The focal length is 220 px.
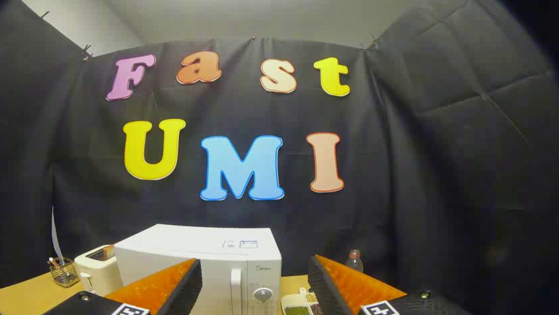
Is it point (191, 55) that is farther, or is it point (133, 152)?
point (191, 55)

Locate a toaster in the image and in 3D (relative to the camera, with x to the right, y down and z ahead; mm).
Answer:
[96, 269], at (-452, 316, 333)

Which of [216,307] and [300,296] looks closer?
[216,307]

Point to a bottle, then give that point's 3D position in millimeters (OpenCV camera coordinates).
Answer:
(354, 259), at (187, 274, 454)

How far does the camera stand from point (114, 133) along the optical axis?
0.825m

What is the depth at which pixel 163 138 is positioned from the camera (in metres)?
0.868

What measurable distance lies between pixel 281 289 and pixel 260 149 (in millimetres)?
613

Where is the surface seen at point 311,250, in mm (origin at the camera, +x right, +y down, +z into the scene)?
(140, 430, 823)

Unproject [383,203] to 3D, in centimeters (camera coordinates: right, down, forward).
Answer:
(44.7, 21.3, 84.1)

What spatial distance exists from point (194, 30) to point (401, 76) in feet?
6.000

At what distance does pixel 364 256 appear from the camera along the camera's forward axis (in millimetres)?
805

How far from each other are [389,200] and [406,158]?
0.214 m

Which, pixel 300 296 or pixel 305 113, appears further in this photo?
pixel 305 113

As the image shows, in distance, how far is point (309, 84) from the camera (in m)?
0.997

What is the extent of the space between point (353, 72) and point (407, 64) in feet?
1.028

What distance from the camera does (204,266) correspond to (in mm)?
370

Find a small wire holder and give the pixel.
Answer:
(63, 271)

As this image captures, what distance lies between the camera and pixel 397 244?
0.729 meters

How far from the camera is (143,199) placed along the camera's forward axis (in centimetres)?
79.8

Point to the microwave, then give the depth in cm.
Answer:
(216, 273), 37.1 cm

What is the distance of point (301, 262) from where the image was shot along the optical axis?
808 mm
